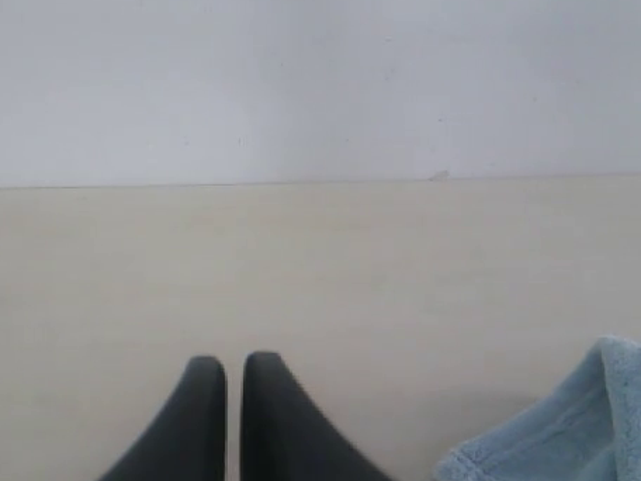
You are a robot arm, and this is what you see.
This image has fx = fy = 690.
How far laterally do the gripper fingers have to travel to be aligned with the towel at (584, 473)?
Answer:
18.4 centimetres right
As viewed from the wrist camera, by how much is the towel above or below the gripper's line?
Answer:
16.8 centimetres down
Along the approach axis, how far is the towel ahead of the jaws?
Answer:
About 20.5 centimetres
